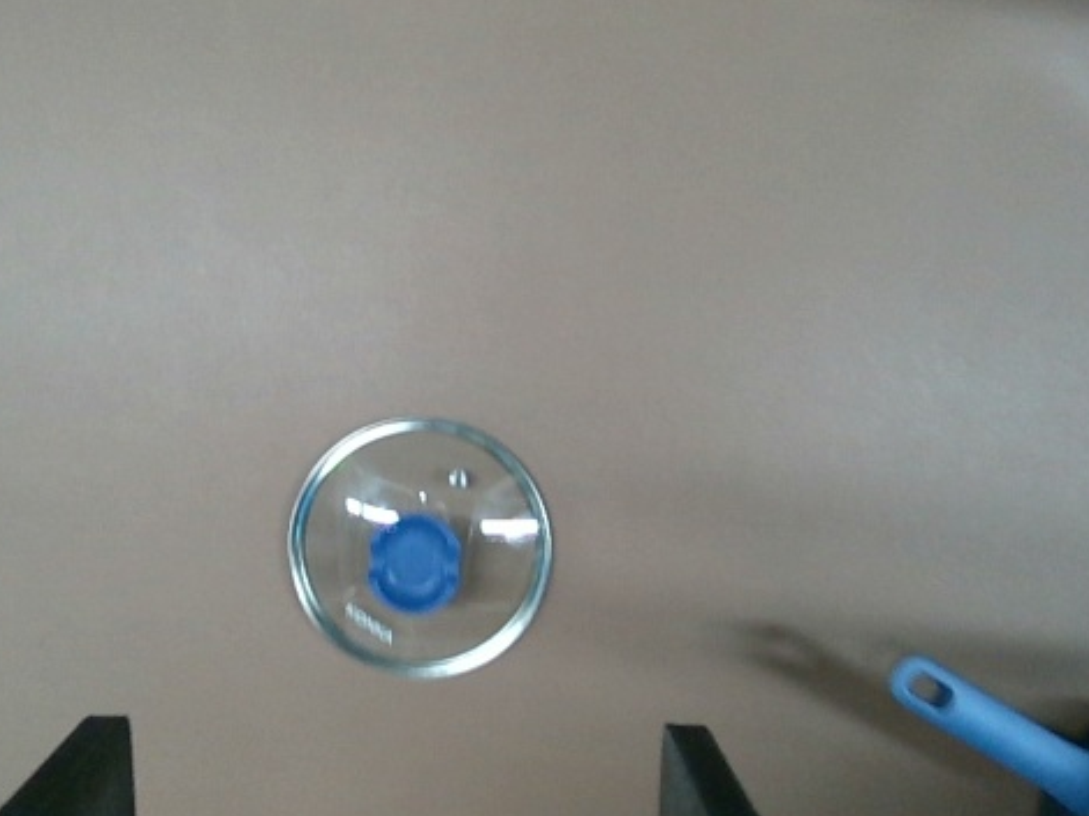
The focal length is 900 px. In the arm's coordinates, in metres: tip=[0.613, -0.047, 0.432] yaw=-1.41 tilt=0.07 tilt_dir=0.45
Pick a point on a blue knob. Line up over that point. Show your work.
Blue knob: at (413, 552)
Going straight down, the gripper lands at: (454, 517)
Offset right in the image ≈ -0.024 m
Offset up in the image ≈ -0.014 m
Image right, in the arm's axes = (cos(yaw), sin(yaw)) = (cos(-1.41), sin(-1.41)) = (0.160, -0.987)
Image up, in the arm's axes = (-sin(yaw), cos(yaw)) = (0.987, 0.160)
Move = offset right × image right + offset up × image up = -0.024 × (0.160, -0.987) + (-0.014) × (0.987, 0.160) = (-0.018, 0.021) m
New position = tip + move = (0.613, -0.047) + (-0.018, 0.021) = (0.595, -0.026) m
Length of the move = √((-0.018)² + 0.021²) = 0.028 m
Lined up to begin with (within 0.02 m)? 0.028 ≥ 0.02, so no
